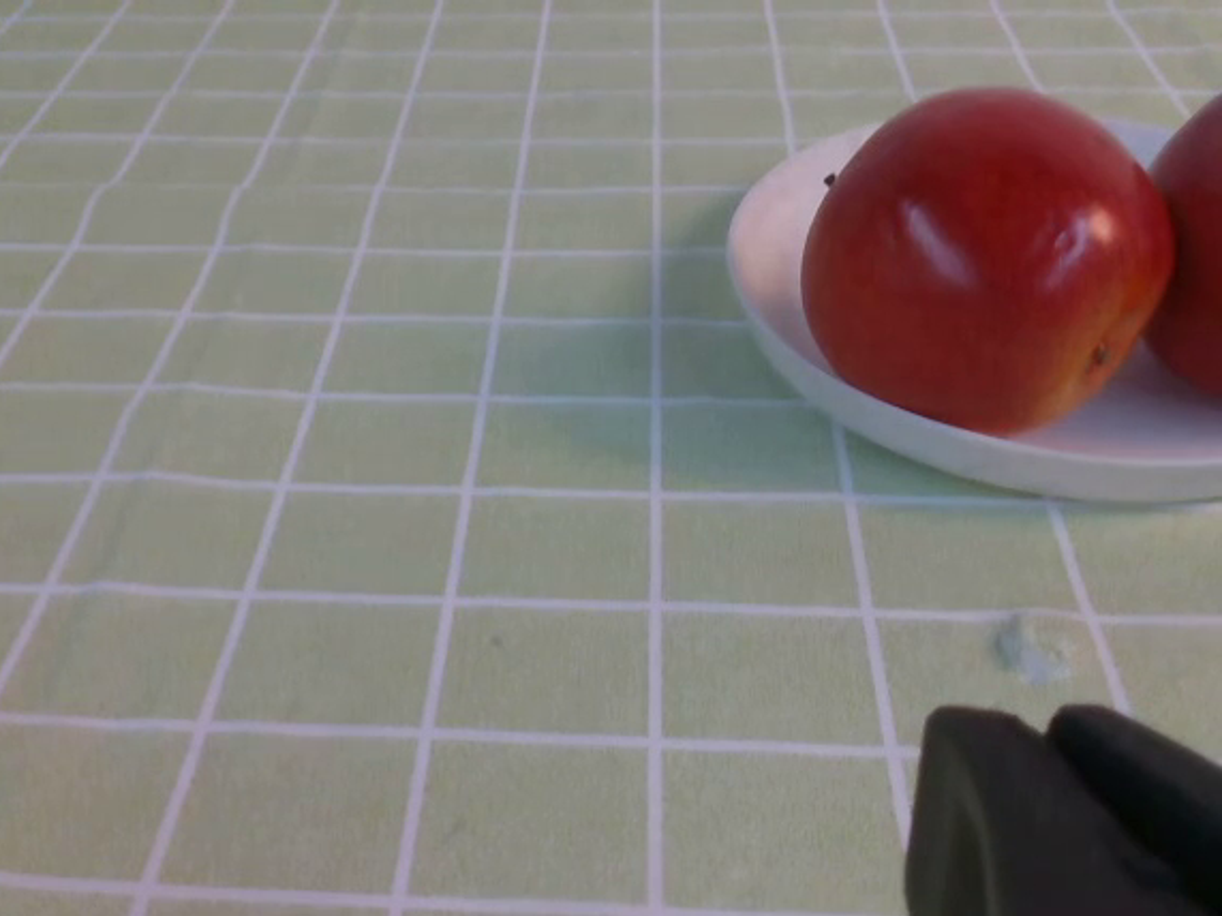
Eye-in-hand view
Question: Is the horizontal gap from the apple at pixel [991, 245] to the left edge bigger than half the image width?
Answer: yes

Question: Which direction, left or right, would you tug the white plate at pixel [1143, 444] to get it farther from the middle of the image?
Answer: right

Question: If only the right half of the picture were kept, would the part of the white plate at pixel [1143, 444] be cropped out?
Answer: no

